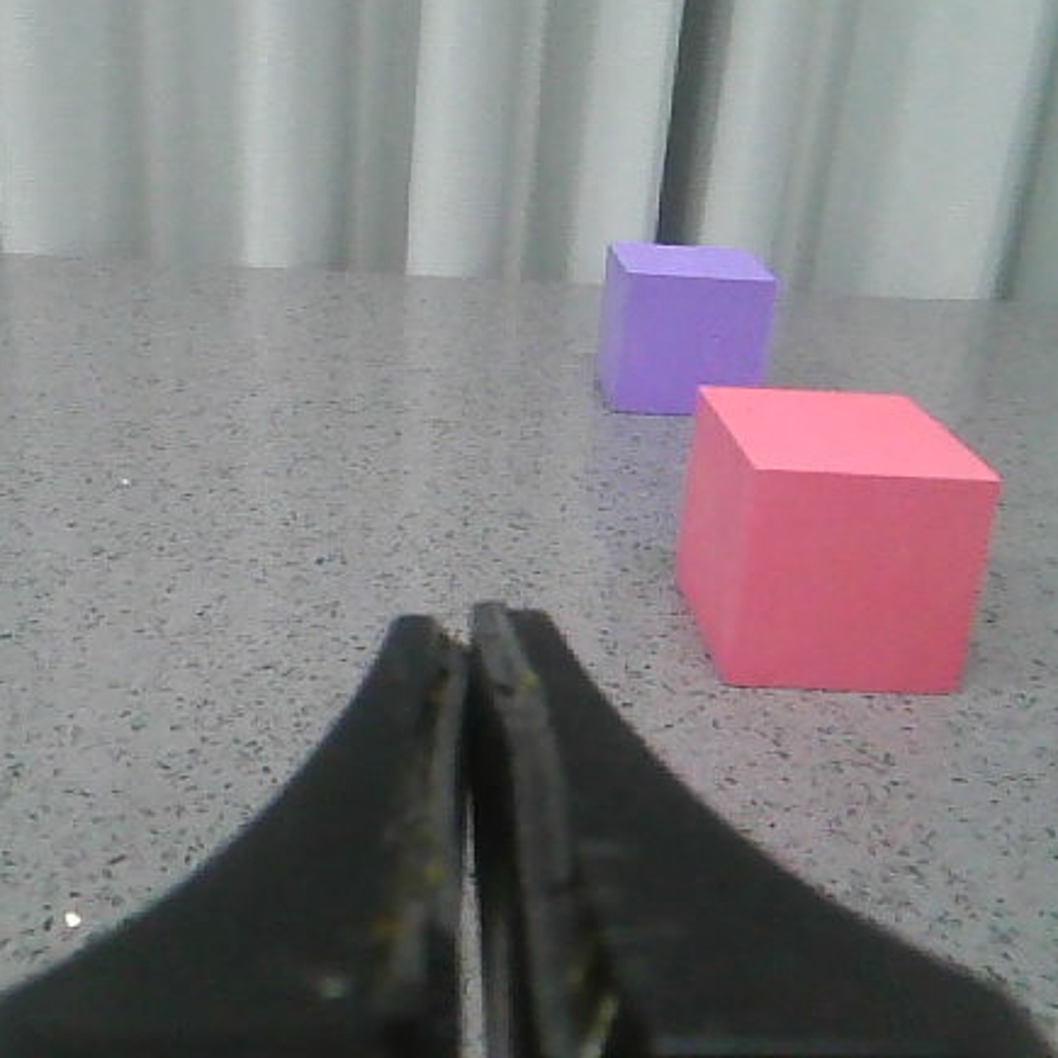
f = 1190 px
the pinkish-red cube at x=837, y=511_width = 8.3 cm
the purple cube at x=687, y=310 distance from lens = 48.2 cm
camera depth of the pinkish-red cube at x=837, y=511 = 28.8 cm
